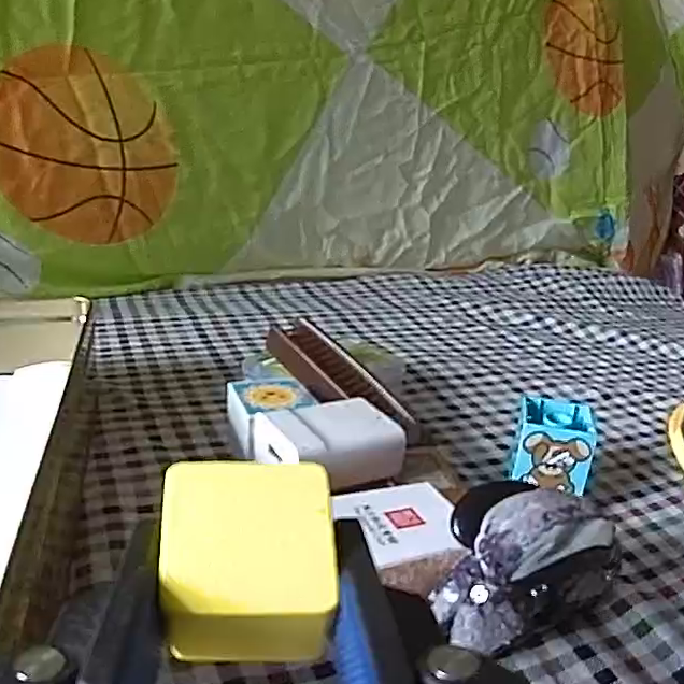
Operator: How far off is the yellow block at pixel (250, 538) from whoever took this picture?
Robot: 10.5 cm
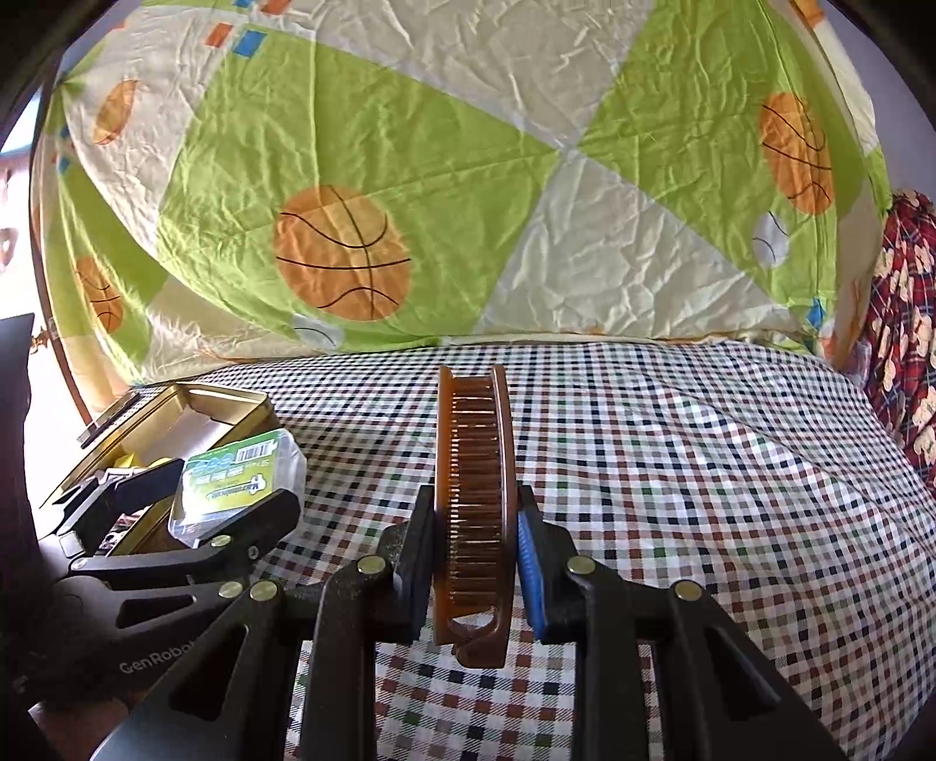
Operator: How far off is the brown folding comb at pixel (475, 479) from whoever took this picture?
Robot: 10.8 cm
